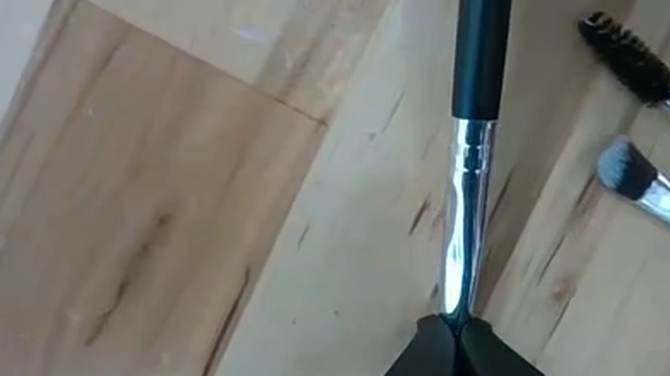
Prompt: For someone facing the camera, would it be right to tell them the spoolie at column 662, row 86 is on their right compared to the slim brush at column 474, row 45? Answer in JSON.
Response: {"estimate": "no"}

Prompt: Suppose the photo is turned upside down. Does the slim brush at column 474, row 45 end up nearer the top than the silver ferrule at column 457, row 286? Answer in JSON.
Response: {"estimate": "no"}

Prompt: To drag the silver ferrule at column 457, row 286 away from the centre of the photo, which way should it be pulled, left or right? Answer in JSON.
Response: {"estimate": "right"}

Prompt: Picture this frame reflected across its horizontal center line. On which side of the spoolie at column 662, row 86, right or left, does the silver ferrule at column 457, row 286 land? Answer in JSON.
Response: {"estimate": "left"}

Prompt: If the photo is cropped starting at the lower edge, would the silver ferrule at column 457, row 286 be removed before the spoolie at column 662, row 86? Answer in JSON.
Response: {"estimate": "yes"}

